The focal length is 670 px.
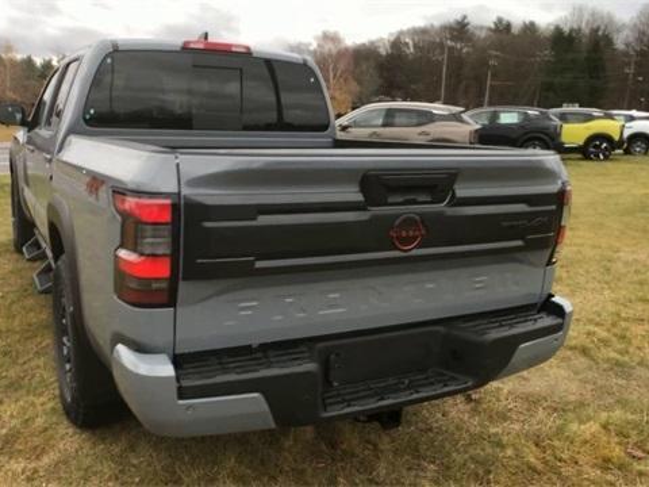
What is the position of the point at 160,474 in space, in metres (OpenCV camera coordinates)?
(-0.73, 1.03, 2.94)

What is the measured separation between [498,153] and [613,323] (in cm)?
298

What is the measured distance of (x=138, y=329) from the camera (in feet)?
7.30

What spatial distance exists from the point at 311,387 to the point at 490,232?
0.99m

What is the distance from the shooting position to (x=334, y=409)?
2454 millimetres

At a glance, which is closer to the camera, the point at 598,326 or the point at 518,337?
the point at 518,337

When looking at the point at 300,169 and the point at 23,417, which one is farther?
the point at 23,417

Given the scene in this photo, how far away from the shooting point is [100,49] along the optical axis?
370 centimetres

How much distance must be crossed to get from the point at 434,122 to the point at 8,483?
14716mm

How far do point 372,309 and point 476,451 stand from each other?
1168mm

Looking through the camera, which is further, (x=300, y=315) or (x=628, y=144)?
(x=628, y=144)

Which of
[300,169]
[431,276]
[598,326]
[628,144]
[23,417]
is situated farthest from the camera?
[628,144]

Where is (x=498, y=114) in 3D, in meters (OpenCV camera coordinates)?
(5.09, -3.79, 19.85)

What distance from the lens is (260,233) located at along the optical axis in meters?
2.21

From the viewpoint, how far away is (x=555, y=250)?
3.07 meters

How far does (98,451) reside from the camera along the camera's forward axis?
3.10 metres

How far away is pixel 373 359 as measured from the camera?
8.56 feet

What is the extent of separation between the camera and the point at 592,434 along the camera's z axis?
349 centimetres

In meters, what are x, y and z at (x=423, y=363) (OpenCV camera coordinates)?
(0.40, 0.49, 2.75)

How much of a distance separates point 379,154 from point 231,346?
0.87m

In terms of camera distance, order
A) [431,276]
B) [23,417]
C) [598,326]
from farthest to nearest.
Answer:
[598,326], [23,417], [431,276]

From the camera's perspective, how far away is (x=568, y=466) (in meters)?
3.22

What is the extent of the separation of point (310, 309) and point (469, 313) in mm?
810
